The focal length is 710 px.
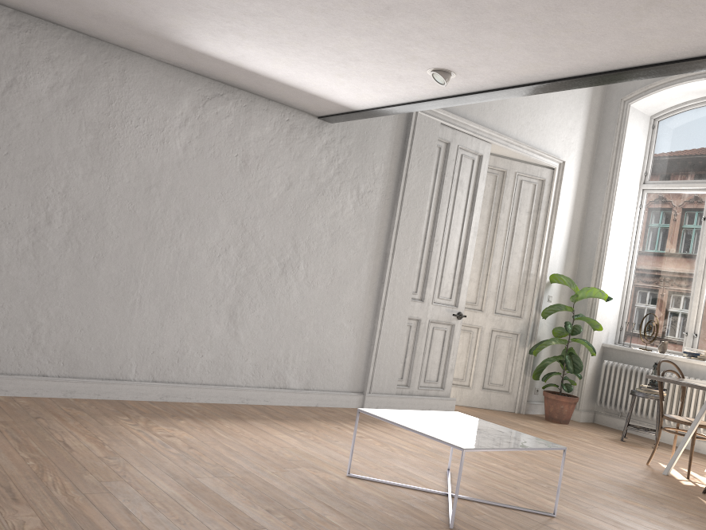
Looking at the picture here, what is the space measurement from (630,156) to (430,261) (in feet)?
10.2

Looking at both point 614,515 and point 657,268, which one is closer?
point 614,515

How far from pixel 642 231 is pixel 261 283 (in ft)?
16.3

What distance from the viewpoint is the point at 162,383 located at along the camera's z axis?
533cm

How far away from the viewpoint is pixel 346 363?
6.41m

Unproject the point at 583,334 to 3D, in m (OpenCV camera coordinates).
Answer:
(2.69, 0.81, 8.16)

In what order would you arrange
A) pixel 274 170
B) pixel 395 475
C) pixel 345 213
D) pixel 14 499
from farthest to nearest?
pixel 345 213, pixel 274 170, pixel 395 475, pixel 14 499

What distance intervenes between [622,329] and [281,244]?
4.64m

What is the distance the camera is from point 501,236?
787 cm

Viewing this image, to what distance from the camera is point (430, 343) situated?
708 centimetres

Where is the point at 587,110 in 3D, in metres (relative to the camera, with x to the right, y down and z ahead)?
(2.76, -1.82, 8.30)

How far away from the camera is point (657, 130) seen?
27.7 ft

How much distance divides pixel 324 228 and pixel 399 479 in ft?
8.49

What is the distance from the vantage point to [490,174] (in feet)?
25.8

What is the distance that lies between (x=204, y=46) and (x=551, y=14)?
2.35 meters

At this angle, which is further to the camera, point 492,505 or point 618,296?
point 618,296

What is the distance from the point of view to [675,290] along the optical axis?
7947 mm

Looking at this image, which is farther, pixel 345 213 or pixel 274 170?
pixel 345 213

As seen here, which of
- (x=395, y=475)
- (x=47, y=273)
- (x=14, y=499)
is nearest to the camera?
(x=14, y=499)

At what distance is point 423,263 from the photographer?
6927mm

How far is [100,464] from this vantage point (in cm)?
353

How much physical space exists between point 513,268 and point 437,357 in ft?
5.00

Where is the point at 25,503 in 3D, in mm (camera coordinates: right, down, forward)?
(-1317, 956, 2851)
